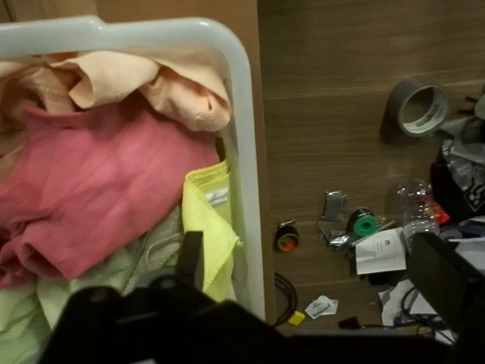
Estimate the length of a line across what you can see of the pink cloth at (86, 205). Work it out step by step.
Physical size ≈ 11.5 cm
Edges: (73, 113), (95, 263)
Apparent size = √((95 − 73)² + (263 − 113)²) = 152 px
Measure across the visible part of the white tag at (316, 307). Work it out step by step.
Physical size ≈ 6.4 cm
Edges: (307, 314), (329, 299)
Apparent size = √((329 − 307)² + (314 − 299)²) = 27 px
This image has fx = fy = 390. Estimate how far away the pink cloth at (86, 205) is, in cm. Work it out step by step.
Distance = focal length × physical size ÷ apparent size = 390 × 11.5 ÷ 152 = 29.5 cm
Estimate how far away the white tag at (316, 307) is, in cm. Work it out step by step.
Distance = focal length × physical size ÷ apparent size = 390 × 6.4 ÷ 27 = 92.4 cm
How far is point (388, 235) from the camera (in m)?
0.779
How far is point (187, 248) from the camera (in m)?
0.139
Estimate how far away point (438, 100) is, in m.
0.640
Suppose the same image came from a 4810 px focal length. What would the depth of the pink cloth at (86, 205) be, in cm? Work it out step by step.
Distance = focal length × physical size ÷ apparent size = 4810 × 11.5 ÷ 152 = 363.9 cm
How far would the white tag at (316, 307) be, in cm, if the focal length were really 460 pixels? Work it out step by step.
Distance = focal length × physical size ÷ apparent size = 460 × 6.4 ÷ 27 = 109.0 cm
